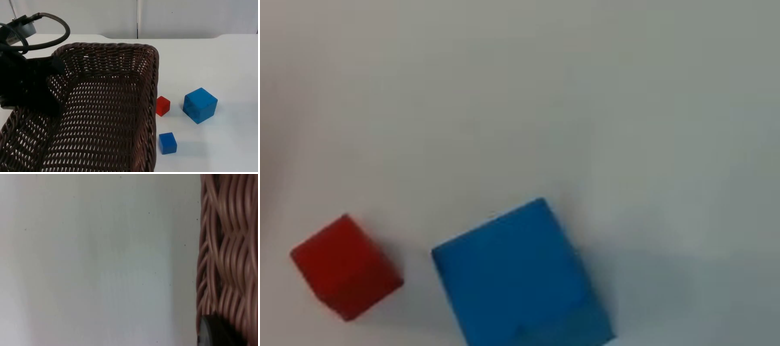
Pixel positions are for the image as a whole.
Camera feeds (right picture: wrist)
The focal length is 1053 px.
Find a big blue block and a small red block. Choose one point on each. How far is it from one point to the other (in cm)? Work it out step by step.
Big blue block: pixel (520, 291), depth ~ 39.9 cm
Small red block: pixel (345, 267), depth ~ 43.6 cm
Gap across the image ~ 7.7 cm
Depth gap = 43.6 - 39.9 = 3.7 cm
Distance = sqrt(gap across the image**2 + depth gap**2) = sqrt(7.7**2 + 3.7**2) = 8.5 cm
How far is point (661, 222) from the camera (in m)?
0.458
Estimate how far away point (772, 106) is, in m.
0.474
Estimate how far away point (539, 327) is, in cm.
39.3
